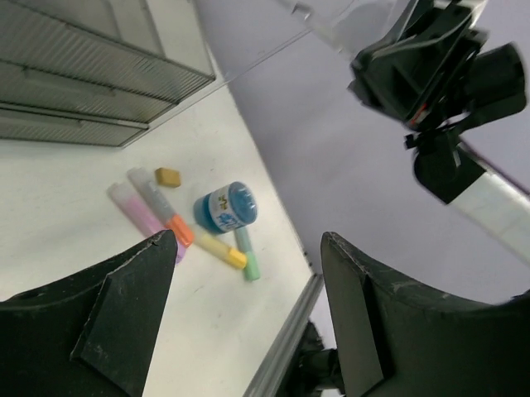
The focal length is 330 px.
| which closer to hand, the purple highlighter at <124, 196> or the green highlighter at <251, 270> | purple highlighter |
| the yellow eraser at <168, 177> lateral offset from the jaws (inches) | left 4.6 |
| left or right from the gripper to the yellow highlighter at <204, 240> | left |
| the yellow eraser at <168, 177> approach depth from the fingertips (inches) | 8.7 |
